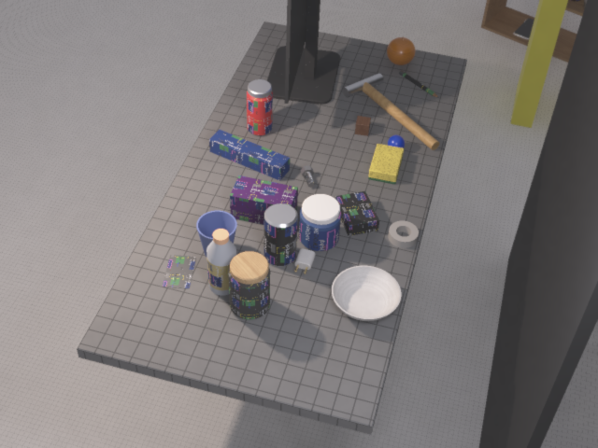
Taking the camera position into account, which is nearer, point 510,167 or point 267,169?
point 267,169

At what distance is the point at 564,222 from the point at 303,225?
511mm

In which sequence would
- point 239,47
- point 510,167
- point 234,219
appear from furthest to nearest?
1. point 239,47
2. point 510,167
3. point 234,219

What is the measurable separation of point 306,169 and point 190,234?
30.7 centimetres

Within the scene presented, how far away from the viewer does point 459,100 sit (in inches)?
132.03

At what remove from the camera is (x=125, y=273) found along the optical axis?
175.2cm

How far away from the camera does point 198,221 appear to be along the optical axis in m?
1.749

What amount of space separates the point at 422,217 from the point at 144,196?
1306 mm

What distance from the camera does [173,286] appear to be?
5.686 feet

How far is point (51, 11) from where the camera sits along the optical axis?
12.112 feet

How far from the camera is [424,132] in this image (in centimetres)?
205.4

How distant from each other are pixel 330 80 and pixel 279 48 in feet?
0.621

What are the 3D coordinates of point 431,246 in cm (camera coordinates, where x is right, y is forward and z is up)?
(42.6, 281.0, -7.4)

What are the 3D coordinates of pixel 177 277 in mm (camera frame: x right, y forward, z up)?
(-242, 1749, -108)

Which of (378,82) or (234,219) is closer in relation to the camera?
(234,219)

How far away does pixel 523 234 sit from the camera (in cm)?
241.4

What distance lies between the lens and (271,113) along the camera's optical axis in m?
2.033
